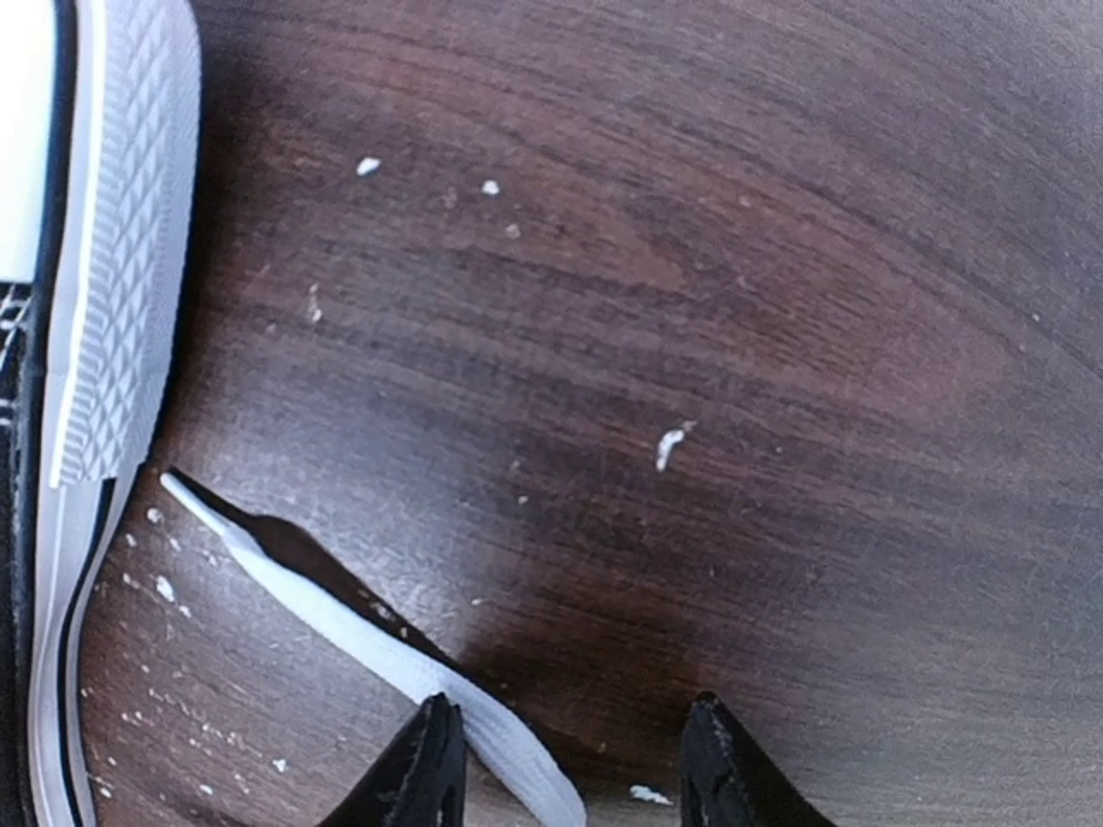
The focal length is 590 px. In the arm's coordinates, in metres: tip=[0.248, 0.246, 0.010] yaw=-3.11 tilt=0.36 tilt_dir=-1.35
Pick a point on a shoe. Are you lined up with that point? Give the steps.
Shoe: at (62, 391)
Going straight down, the gripper lands at: (570, 717)
Gap right in the image ≈ -0.070 m
Gap up in the image ≈ 0.060 m
Image right, in the arm's axes = (cos(yaw), sin(yaw)) = (cos(-3.11), sin(-3.11)) = (-1.000, -0.032)
Image up, in the arm's axes = (-sin(yaw), cos(yaw)) = (0.032, -1.000)
Move = gap right × image right + gap up × image up = -0.070 × (-1.000, -0.032) + 0.060 × (0.032, -1.000) = (0.072, -0.058) m
Goal = tip + move = (0.248, 0.246) + (0.072, -0.058) = (0.320, 0.188) m
Length of the move = √(0.072² + (-0.058)²) = 0.092 m
Lined up (within 0.02 m)? 0.092 ≥ 0.02, so no
